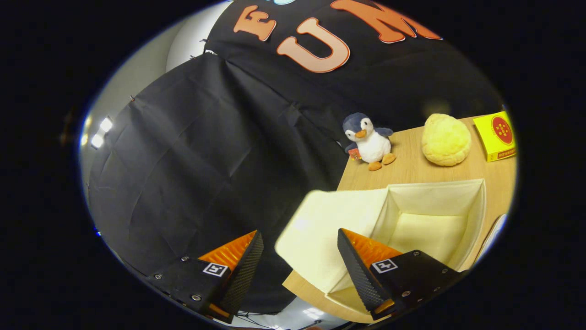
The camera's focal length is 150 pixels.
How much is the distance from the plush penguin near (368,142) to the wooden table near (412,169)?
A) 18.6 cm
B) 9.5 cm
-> A)
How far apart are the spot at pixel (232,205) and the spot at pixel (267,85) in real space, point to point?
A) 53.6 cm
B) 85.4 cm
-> B)
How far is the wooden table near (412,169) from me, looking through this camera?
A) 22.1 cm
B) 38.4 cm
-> B)
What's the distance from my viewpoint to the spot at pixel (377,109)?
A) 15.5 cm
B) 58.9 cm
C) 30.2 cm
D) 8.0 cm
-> B)
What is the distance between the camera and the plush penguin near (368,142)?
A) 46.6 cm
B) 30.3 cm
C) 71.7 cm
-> A)
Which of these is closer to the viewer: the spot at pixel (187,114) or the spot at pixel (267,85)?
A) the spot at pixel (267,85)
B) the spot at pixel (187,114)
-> B)
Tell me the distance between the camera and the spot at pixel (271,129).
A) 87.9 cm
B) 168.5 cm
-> A)
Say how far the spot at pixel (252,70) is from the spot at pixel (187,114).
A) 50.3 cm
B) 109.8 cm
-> A)
